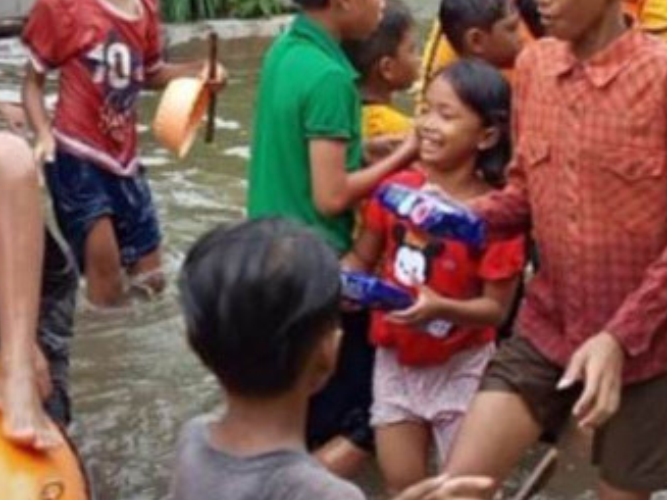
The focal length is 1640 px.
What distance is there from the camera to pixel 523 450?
3733 mm

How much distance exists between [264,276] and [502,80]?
180cm

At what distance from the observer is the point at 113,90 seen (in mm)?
5437

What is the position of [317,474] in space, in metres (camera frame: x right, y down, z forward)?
(-0.02, 0.31, 2.30)

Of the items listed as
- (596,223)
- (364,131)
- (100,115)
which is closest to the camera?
(596,223)

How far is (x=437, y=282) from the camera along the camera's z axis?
3992mm

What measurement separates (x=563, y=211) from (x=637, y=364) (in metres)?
0.37

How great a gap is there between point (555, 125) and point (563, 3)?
30 cm

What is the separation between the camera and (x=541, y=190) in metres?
3.63

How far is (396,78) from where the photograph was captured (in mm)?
4406

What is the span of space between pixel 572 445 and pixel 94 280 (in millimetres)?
1802

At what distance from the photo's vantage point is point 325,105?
3936mm

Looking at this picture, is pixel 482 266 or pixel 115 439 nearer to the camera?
pixel 482 266

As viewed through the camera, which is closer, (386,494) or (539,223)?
(539,223)

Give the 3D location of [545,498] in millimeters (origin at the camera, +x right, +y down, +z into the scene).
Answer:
(610, 716, 4740)

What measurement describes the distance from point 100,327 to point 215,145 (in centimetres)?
260

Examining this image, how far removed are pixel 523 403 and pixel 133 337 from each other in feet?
8.09

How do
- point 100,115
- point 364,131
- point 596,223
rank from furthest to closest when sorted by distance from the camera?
point 100,115
point 364,131
point 596,223

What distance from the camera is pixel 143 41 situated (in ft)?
18.2

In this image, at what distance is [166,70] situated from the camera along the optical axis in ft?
18.4

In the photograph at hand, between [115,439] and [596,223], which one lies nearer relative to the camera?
[596,223]

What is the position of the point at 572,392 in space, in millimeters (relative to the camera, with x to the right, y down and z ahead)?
(545, 327, 3749)

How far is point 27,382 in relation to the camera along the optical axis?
11.3ft
